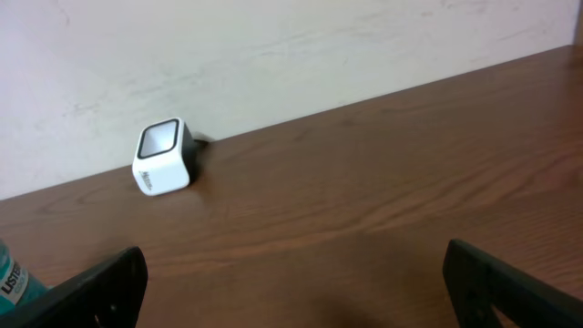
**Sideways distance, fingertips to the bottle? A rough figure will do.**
25 centimeters to the left, more or less.

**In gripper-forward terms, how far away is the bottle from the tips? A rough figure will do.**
13 centimeters ahead.

